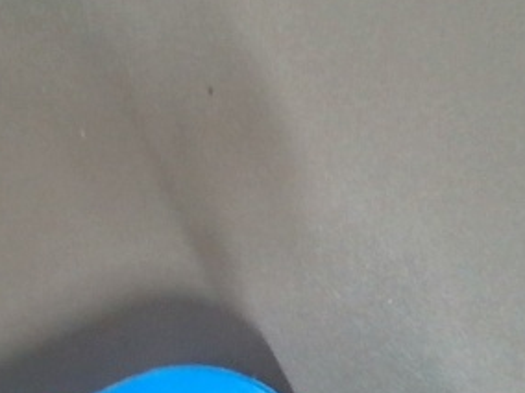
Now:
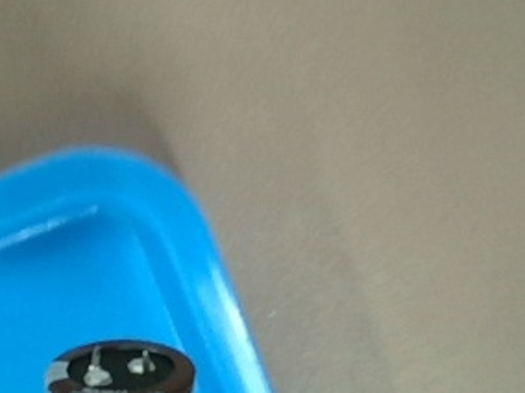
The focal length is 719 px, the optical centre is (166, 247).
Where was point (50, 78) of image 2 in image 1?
[128, 270]
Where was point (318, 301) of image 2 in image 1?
out of view
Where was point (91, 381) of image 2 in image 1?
moved
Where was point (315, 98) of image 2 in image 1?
[411, 264]
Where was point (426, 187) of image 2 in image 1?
out of view
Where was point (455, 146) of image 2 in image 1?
out of view
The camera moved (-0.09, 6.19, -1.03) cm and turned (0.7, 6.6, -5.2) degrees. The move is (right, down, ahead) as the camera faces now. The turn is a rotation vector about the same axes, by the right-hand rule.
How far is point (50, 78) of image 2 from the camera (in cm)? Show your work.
Same point in image 1: (128, 270)
Lens distortion: small
With the camera's turn undone = (128, 270) rotated by (-0.7, -6.6, 5.2) degrees = (42, 272)
Disparity in y = 272 - 78 = 194 px
Pixels from centre = 272 - 247 = 25 px
Depth = (focal length * move down - pixels from centre * move ahead) / disparity = (719 * 6.19 - 25 * (-1.03)) / 194 = (4450.61 - (-25.75)) / 194 = 4476.36 / 194 = 23.1 cm
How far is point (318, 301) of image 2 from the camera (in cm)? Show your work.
Same point in image 1: out of view, so can't triangulate
Depth: about 25.2 cm
